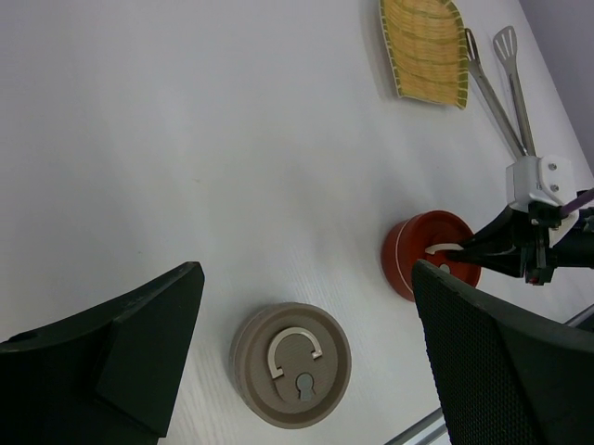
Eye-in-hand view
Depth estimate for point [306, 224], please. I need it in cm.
45.0 cm
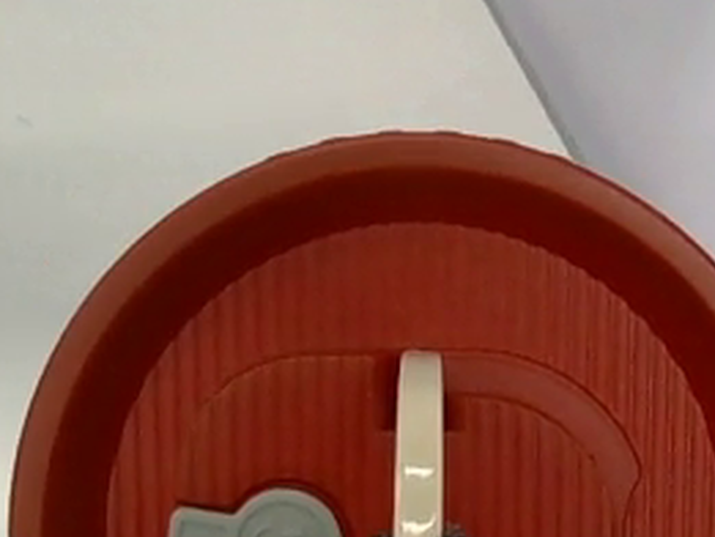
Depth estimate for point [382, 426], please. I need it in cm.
14.5 cm
